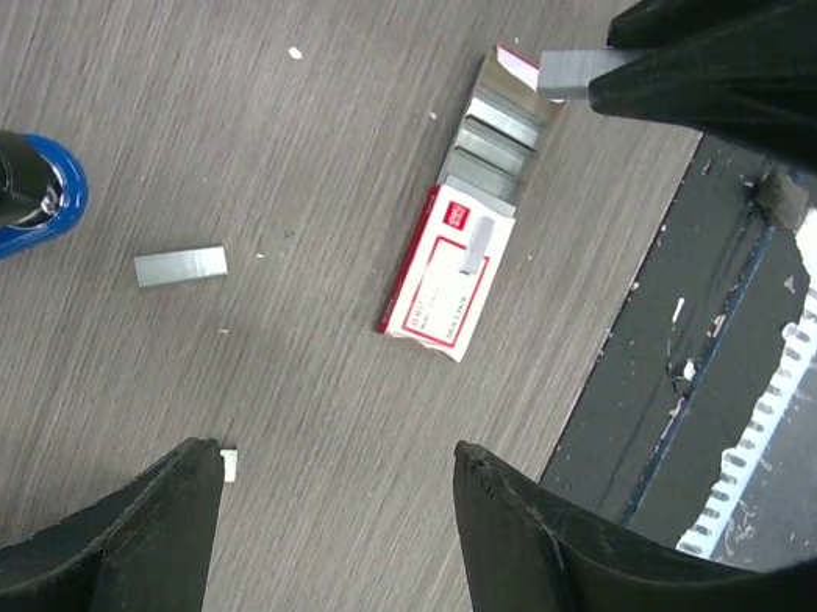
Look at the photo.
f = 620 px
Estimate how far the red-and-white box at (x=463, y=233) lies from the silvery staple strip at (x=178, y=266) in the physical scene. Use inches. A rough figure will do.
Roughly 5 in in a straight line.
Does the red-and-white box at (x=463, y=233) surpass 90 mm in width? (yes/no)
no
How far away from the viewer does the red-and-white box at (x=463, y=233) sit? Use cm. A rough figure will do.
It's roughly 26 cm from the lens.
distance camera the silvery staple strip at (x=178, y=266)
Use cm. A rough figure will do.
Maybe 25 cm.
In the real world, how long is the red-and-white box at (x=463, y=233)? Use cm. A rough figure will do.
Probably 12 cm.
